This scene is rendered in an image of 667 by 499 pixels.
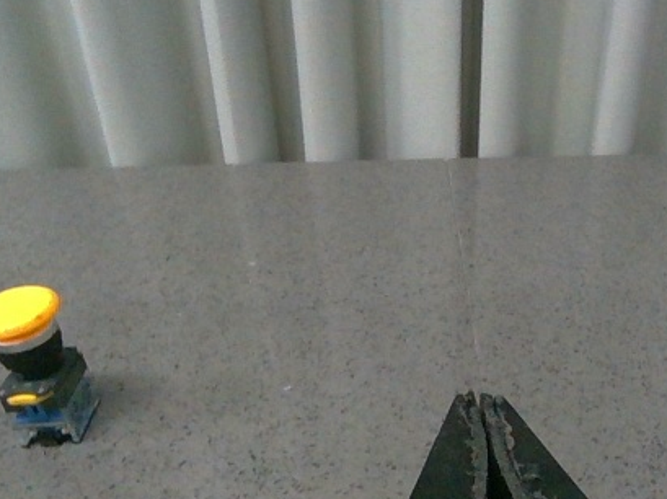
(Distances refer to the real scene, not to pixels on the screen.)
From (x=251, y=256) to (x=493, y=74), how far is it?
0.31m

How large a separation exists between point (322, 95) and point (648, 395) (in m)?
0.43

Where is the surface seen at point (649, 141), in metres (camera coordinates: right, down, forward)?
(0.339, -0.117, 0.667)

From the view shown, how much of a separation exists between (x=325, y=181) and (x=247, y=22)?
6.68 inches

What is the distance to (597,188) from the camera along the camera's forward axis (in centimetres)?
58.0

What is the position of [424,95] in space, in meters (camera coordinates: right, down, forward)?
(0.093, -0.155, 0.654)

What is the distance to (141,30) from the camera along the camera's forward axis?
2.134 feet

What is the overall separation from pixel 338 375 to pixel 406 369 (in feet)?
0.13

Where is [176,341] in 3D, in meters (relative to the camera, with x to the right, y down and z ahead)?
(-0.096, 0.058, 0.415)

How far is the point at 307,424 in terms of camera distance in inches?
13.46

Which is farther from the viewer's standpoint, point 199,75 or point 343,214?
point 199,75

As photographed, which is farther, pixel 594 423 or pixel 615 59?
pixel 615 59

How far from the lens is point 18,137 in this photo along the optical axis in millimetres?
705

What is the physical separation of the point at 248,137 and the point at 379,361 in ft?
1.19

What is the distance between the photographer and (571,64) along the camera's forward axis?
2.106 ft

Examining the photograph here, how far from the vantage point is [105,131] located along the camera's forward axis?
2.232 feet

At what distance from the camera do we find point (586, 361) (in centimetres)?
37.0

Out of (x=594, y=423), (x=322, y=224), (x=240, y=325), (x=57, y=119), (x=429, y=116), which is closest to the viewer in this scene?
(x=594, y=423)

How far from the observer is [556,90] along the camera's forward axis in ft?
2.16

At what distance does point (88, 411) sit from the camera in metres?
0.36

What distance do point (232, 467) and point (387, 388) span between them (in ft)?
0.31

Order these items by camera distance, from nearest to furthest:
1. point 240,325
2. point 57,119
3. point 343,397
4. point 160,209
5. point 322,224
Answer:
point 343,397 → point 240,325 → point 322,224 → point 160,209 → point 57,119

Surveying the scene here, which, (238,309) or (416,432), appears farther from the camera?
(238,309)
